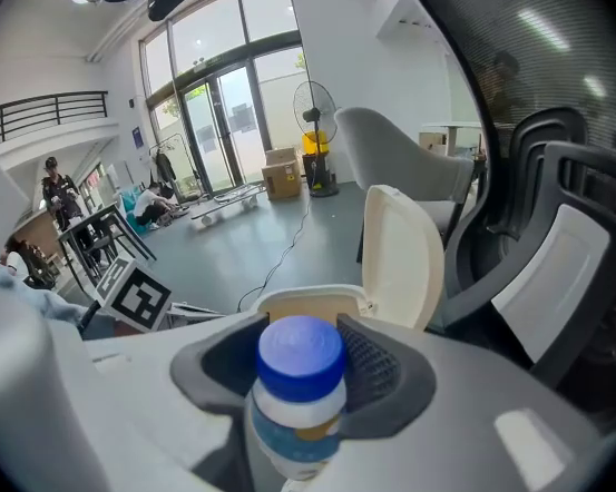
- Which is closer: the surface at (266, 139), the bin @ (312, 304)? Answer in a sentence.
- That's the bin @ (312, 304).
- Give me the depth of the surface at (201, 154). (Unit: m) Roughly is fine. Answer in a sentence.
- The surface at (201, 154) sits about 2.8 m away.
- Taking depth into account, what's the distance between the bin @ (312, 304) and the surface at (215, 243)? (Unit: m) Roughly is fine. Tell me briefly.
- Straight line: 1.5 m.
